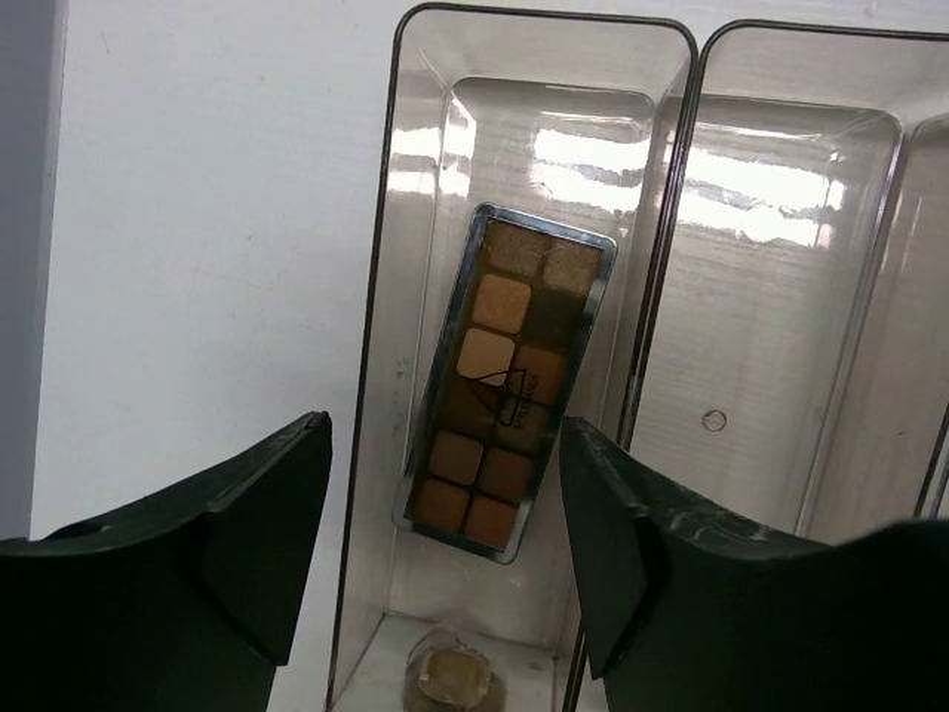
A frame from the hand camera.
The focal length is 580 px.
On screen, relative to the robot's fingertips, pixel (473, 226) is higher.
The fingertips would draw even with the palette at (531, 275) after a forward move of 7.6 cm.
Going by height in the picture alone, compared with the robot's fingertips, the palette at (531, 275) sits higher.
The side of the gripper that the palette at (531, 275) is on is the right.
